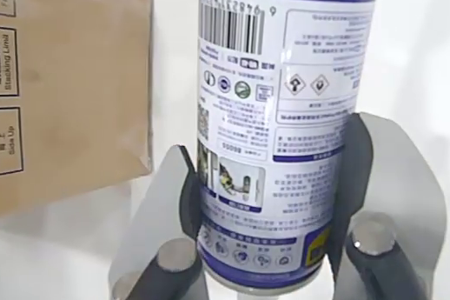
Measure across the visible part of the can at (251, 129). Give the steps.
Actual size ≈ 3.8 cm
Opposite edges: (196, 124), (345, 138)
Size in pixels = √((345 - 196)² + (138 - 124)²) = 150 px
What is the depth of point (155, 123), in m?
0.317
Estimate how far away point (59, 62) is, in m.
0.238
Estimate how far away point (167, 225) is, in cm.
9.9
